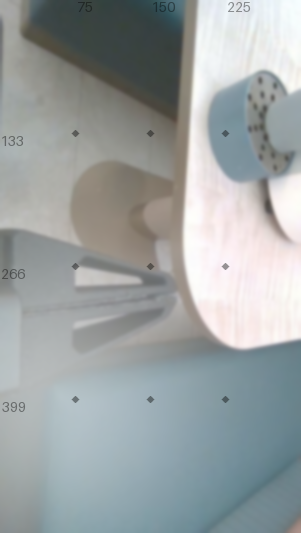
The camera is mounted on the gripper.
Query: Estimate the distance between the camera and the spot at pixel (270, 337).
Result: 18.6 in.
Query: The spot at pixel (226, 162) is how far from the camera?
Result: 14.7 in.
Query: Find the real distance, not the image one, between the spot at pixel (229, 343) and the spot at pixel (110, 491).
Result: 19.2 in.
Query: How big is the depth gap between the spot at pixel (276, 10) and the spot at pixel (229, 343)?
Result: 2.4 in.
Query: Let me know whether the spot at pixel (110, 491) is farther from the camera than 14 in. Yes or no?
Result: Yes.
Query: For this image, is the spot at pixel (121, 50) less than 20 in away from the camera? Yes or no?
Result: No.
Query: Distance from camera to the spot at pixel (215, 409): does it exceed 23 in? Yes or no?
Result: Yes.
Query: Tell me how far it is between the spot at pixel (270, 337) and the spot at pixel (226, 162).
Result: 10.7 in.
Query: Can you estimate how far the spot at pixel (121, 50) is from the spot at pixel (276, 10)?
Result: 23.5 in.
